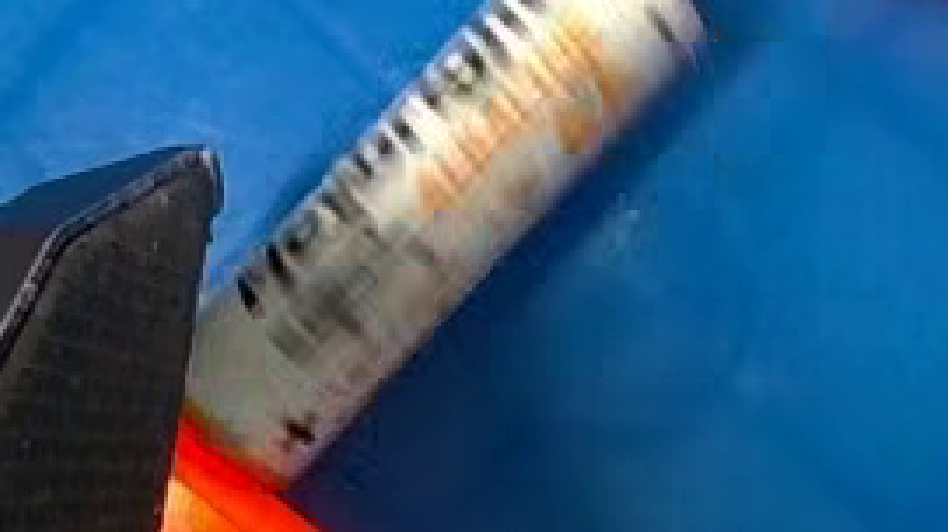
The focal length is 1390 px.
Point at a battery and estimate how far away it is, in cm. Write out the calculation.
Position in the image: (446, 194)
Endpoints: (363, 131), (498, 258)
Size in pixels = √((498 - 363)² + (258 - 131)²) = 185 px
True size ≈ 1.5 cm
Distance = focal length × true size / size in pixels = 1390 × 1.5 / 185 = 11.3 cm
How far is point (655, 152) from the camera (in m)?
0.119
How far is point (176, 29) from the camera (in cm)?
13.2
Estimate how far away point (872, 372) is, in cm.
11.2
